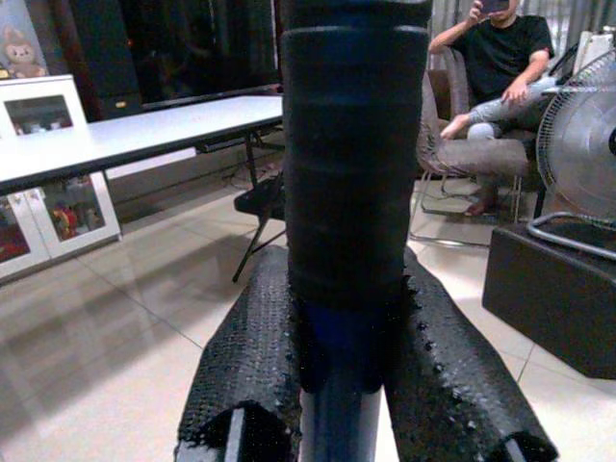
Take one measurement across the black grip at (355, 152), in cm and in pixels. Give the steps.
True size ≈ 2.1 cm
Edge pixels: (287, 151), (414, 154)
Size in pixels = √((414 − 287)² + (154 − 151)²) = 127 px
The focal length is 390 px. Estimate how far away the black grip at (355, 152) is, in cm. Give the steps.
Depth = focal length × true size ÷ size in pixels = 390 × 2.1 ÷ 127 = 6.4 cm
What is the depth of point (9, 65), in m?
1.731
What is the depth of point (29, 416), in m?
1.034
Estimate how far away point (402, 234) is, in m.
0.066
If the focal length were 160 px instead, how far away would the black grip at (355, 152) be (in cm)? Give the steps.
Depth = focal length × true size ÷ size in pixels = 160 × 2.1 ÷ 127 = 2.6 cm
